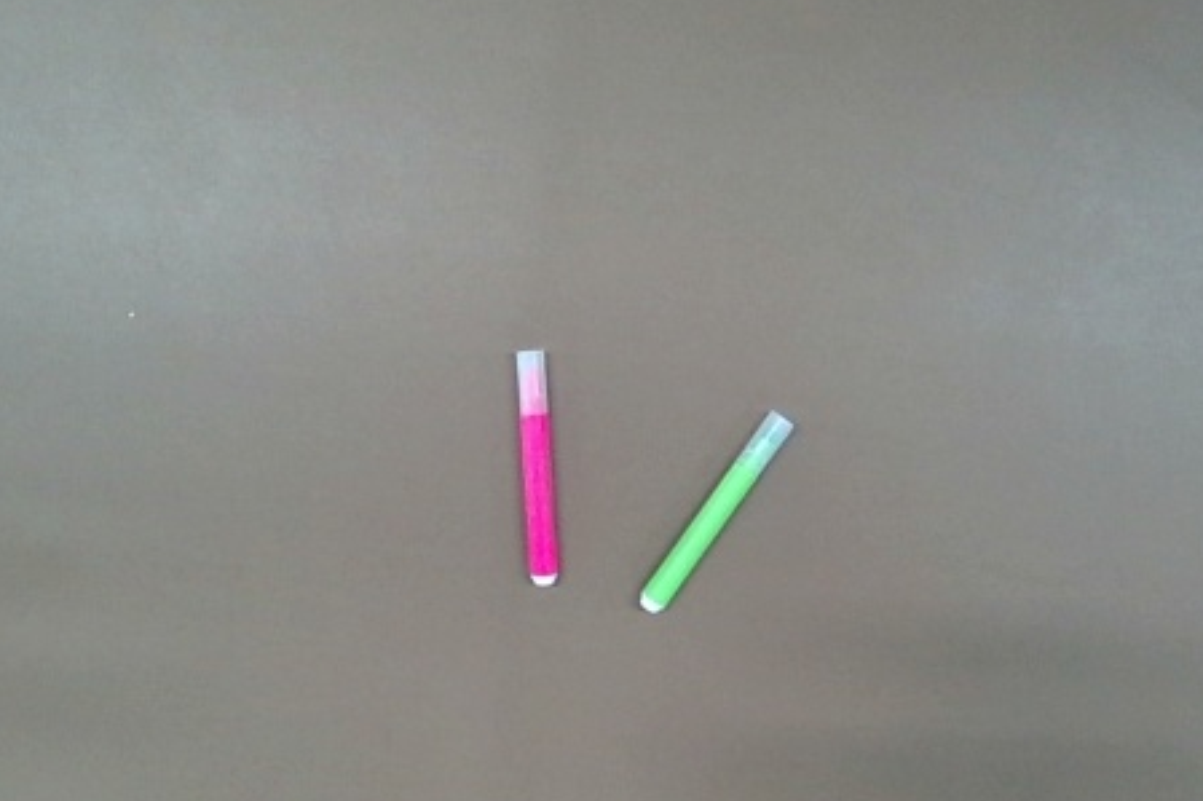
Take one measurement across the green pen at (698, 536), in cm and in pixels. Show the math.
Physical size ≈ 13.3 cm
Opposite edges: (647, 608), (784, 416)
Apparent size = √((784 − 647)² + (608 − 416)²) = 236 px
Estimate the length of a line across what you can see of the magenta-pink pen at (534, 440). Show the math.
Physical size ≈ 13.1 cm
Opposite edges: (529, 351), (544, 584)
Apparent size = √((544 − 529)² + (584 − 351)²) = 233 px
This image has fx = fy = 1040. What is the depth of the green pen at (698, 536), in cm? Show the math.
Distance = focal length × physical size / apparent size = 1040 × 13.3 / 236 = 58.6 cm
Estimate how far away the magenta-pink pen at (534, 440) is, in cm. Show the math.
Distance = focal length × physical size / apparent size = 1040 × 13.1 / 233 = 58.5 cm
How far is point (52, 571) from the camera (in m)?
0.609
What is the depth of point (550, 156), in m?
0.565
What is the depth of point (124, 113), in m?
0.565
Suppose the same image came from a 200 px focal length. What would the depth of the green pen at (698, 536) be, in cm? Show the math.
Distance = focal length × physical size / apparent size = 200 × 13.3 / 236 = 11.3 cm
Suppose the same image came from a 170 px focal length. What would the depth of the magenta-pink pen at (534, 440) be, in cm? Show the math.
Distance = focal length × physical size / apparent size = 170 × 13.1 / 233 = 9.6 cm
